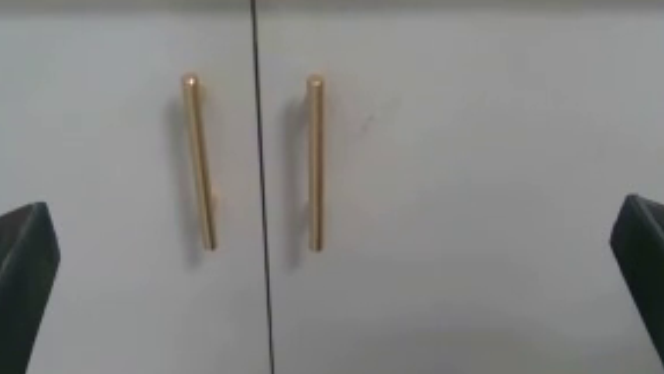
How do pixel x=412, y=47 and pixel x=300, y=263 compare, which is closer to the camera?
pixel x=412, y=47

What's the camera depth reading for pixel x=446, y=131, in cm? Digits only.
53.5

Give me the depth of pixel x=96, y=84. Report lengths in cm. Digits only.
49.1

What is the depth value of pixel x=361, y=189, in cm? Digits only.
56.3

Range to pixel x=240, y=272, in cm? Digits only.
61.3

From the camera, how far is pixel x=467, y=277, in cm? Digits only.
63.0

